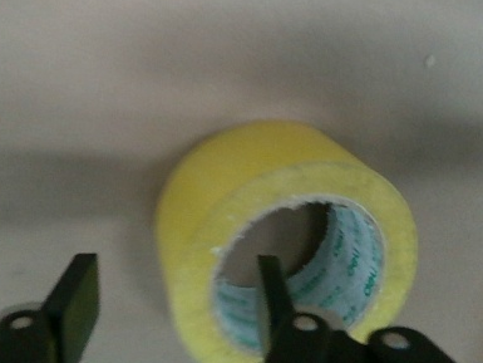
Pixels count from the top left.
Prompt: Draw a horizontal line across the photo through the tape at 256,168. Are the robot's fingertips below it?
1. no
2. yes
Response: 2

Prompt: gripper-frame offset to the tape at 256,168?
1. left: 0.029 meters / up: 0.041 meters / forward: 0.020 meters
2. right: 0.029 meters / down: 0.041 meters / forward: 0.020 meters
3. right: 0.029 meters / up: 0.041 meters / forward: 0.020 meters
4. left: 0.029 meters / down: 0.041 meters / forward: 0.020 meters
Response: 3

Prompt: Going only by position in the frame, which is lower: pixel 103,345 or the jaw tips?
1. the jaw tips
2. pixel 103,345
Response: 2

